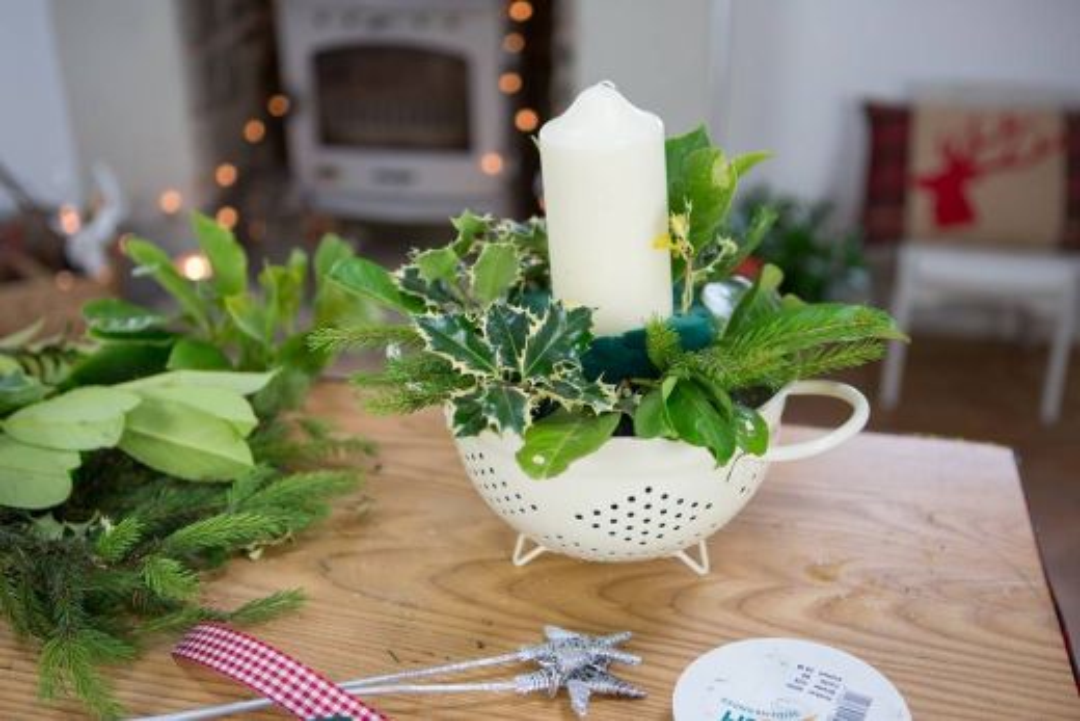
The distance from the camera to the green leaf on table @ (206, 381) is 111.7 cm.
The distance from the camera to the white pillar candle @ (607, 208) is 97.3 cm.
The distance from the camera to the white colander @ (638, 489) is 96.7 cm.
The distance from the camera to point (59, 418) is 106.7 cm.
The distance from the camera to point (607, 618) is 99.8 cm.
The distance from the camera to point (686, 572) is 104.3 cm.
